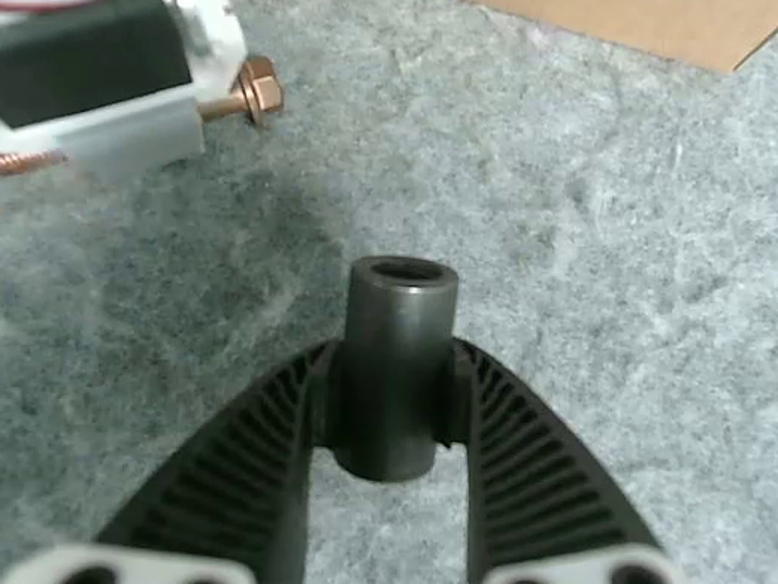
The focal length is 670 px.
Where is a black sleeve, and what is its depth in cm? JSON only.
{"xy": [397, 312], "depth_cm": 10.6}
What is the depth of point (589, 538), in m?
0.079
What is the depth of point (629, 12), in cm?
20.5
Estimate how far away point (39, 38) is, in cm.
9.3
